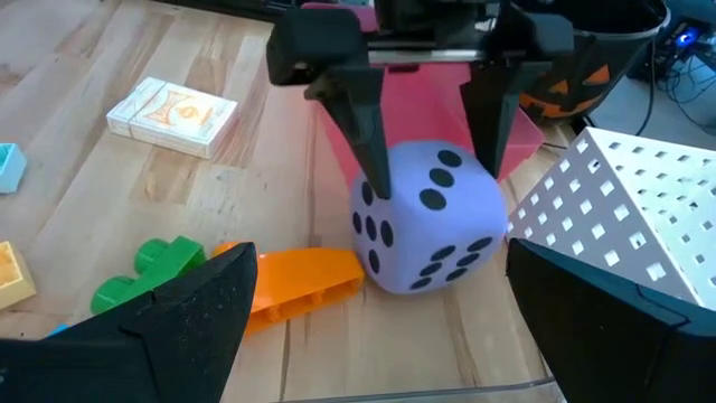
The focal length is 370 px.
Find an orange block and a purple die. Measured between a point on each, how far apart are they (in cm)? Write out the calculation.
Orange block: pixel (309, 278), depth: about 24.0 cm
Purple die: pixel (429, 234), depth: about 21.1 cm
Gap in the image plane: about 7.9 cm
Depth gap = 24.0 - 21.1 = 2.9 cm
Distance = sqrt(gap in the image plane^2 + depth gap^2) = sqrt(7.9^2 + 2.9^2) = 8.4 cm
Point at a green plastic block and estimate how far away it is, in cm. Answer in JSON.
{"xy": [165, 259], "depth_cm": 22.7}
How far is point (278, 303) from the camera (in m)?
0.226
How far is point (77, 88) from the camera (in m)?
0.348
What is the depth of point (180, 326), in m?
0.068
